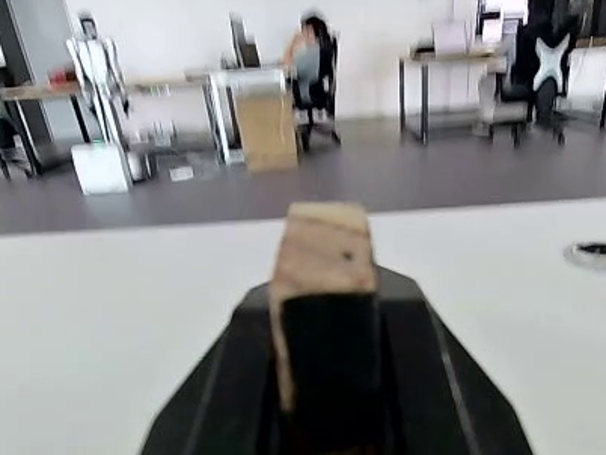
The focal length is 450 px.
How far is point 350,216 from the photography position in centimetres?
7.9

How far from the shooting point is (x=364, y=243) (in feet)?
0.234

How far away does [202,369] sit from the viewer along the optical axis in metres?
0.066

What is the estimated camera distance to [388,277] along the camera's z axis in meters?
0.081

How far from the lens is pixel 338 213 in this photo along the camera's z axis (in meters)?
0.080

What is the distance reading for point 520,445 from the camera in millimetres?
55

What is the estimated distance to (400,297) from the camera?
0.076 m
